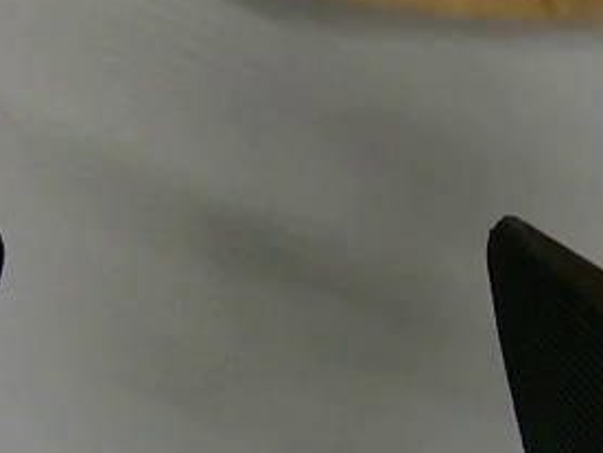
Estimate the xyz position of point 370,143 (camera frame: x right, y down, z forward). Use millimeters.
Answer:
(19, -24, 240)

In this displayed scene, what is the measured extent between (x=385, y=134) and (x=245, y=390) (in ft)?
0.32

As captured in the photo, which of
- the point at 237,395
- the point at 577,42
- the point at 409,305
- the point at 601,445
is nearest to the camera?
the point at 601,445

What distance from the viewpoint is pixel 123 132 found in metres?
0.25

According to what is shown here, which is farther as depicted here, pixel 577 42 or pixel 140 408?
pixel 140 408

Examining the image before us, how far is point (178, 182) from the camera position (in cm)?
25.3

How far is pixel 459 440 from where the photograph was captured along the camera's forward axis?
279 millimetres

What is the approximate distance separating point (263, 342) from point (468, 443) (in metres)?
0.07

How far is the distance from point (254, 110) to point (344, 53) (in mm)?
31

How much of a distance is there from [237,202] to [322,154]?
0.03 metres

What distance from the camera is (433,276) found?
25.6 cm

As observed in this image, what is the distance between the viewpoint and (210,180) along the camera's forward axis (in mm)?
252

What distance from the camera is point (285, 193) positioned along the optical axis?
250mm

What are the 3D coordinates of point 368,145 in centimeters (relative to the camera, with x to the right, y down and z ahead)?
(1.9, -2.3, 24.1)

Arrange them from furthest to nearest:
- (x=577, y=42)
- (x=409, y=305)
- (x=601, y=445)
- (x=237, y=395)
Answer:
(x=237, y=395) → (x=409, y=305) → (x=577, y=42) → (x=601, y=445)

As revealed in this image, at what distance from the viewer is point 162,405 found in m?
0.29

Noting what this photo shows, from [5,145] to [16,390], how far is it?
0.295ft

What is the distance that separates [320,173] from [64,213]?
0.265ft

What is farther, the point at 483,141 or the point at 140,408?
the point at 140,408

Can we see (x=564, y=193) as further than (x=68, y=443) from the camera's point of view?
No

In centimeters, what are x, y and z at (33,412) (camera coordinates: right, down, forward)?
(-9.2, 6.3, 29.9)

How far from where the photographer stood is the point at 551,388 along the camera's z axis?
0.12m

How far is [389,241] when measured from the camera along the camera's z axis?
253mm
